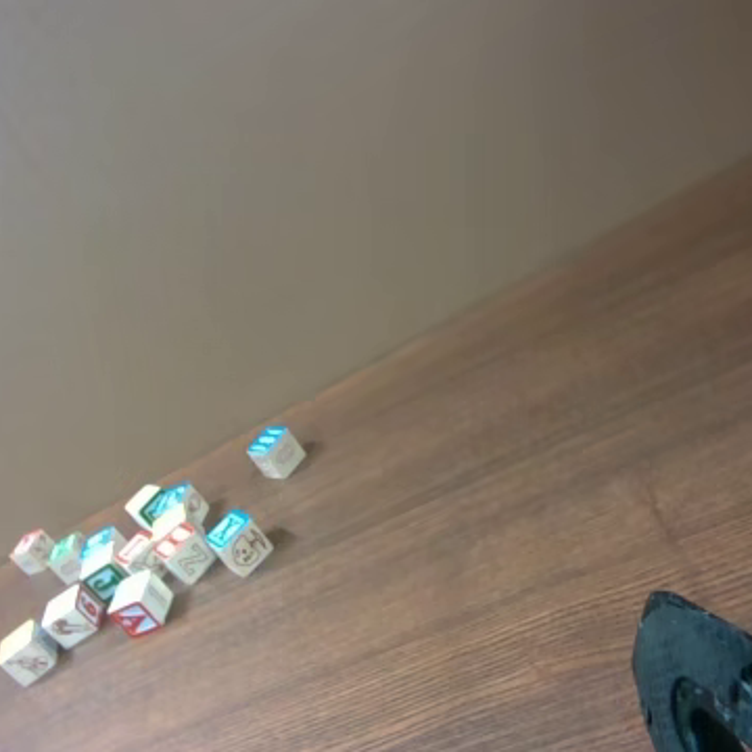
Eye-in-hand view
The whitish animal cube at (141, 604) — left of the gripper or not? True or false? True
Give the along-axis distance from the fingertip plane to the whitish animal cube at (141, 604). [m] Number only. 0.285
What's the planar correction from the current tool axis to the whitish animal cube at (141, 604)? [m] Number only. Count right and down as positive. (-0.117, 0.266)
